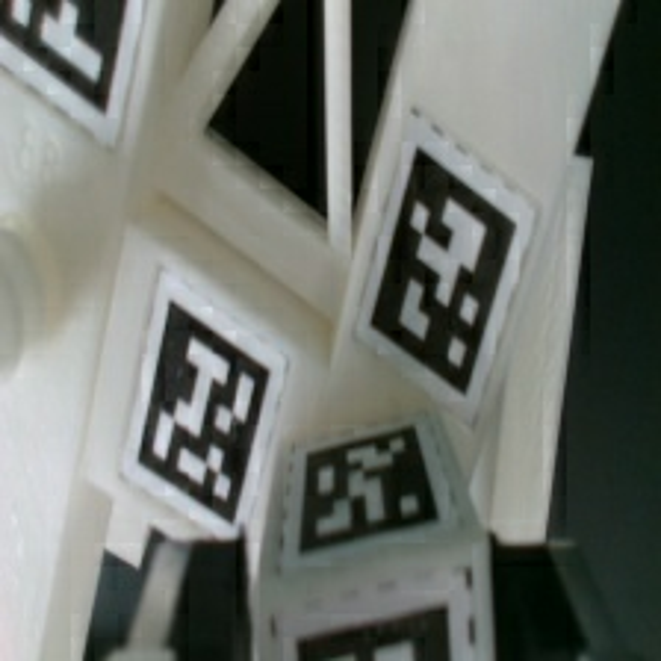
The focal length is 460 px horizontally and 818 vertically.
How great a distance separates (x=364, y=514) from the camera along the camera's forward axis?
2.63 inches

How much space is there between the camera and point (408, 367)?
8.6cm

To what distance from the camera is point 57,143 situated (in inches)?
3.13

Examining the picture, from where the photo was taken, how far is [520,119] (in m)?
0.080

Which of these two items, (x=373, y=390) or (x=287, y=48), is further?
(x=287, y=48)

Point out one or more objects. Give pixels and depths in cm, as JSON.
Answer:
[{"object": "block", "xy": [361, 488], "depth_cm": 7.1}]

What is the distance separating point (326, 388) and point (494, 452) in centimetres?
10.0

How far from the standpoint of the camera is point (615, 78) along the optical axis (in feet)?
0.570

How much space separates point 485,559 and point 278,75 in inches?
5.51

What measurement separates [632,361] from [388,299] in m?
0.154

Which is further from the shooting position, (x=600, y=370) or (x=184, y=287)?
(x=600, y=370)

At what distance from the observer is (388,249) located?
0.083 metres

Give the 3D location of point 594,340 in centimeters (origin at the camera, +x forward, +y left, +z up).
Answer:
(18.9, -10.5, -0.3)

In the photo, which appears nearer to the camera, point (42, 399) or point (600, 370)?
point (42, 399)

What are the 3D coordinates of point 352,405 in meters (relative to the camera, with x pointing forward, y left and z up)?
(0.087, -0.003, -0.008)

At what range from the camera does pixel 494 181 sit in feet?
0.266

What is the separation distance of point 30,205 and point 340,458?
59 millimetres

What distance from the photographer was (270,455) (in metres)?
0.088
